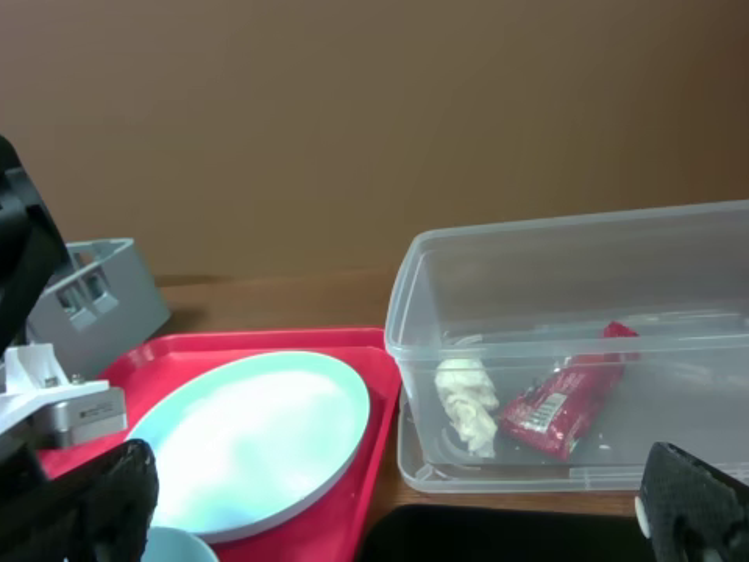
the plate at (253, 434) left or right of hand: left
the red snack wrapper left or right of hand: right
remaining stroke from fingertips to the plate at (253, 434) (centimetres): 22.7
the red snack wrapper range from camera (centimetres): 28.7
